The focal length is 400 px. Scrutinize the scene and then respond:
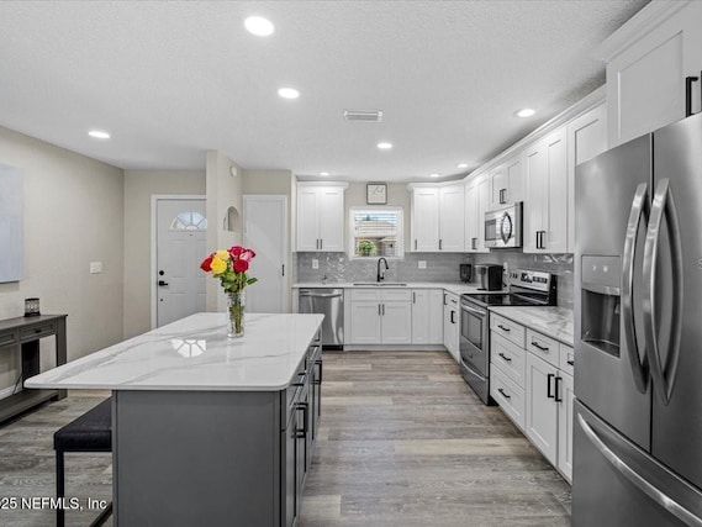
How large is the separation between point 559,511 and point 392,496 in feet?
2.89

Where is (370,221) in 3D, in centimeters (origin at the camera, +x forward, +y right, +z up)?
(617, 31, 65)

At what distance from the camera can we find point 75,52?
88.6 inches

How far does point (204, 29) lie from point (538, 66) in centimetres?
185

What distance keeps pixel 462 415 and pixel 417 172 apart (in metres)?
3.19

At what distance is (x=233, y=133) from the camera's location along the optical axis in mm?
3768

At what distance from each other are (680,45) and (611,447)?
1.47 meters

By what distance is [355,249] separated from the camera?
242 inches

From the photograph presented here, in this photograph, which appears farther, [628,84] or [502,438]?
[502,438]

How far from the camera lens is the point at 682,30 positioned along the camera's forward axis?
138 cm

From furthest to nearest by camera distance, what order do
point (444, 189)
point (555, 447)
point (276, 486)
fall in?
point (444, 189), point (555, 447), point (276, 486)

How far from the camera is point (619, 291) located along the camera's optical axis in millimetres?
1341

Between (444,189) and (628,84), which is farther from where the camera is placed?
(444,189)

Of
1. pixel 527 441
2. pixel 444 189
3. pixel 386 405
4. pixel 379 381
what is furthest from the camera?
pixel 444 189

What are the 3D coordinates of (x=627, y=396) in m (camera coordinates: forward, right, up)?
(1.29, 0.92, -0.44)

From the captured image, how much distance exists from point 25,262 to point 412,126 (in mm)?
3846

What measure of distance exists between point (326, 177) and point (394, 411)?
3557 millimetres

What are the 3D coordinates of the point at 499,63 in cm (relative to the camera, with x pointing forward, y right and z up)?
(227, 86, 116)

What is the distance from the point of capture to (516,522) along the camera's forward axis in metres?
1.99

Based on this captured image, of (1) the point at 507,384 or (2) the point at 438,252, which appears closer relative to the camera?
(1) the point at 507,384

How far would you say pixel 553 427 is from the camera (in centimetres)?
230

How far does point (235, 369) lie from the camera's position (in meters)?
1.64

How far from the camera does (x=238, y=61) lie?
232 centimetres
